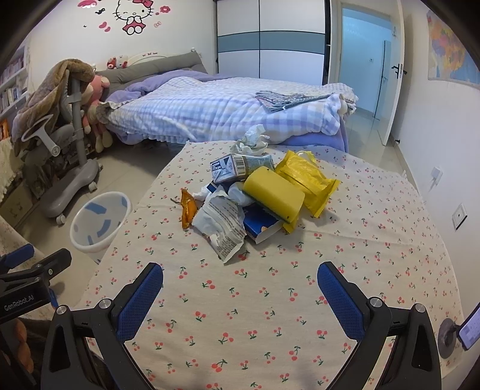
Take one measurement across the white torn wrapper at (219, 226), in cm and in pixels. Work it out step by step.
Actual span ≈ 7.1 cm
Edges: (206, 237), (242, 208)
Apparent span = √((242 - 206)² + (237 - 208)²) = 46 px
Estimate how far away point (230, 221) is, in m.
0.26
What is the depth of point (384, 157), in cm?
128.8
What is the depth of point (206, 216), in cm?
27.9
